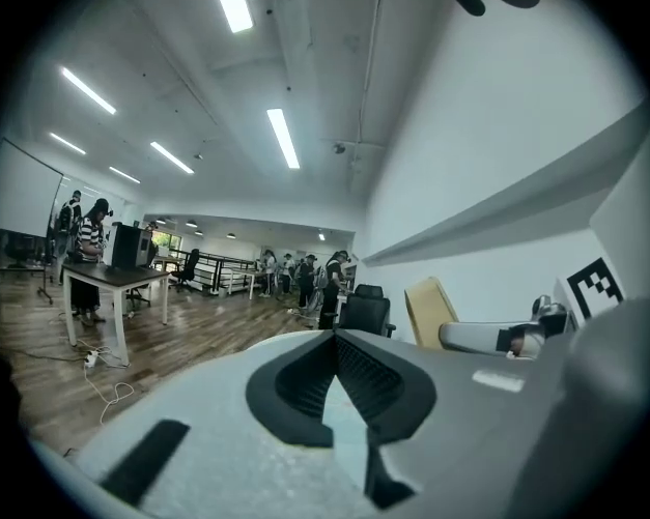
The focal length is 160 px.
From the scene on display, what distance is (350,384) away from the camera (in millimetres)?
87

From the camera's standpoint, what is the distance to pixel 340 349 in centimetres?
9.8

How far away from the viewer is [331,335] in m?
0.10

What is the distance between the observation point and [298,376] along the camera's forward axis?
7.0cm

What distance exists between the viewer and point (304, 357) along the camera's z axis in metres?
0.08

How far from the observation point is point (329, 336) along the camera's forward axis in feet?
0.33

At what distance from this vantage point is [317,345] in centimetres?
8.9

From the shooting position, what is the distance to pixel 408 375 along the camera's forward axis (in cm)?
5.3
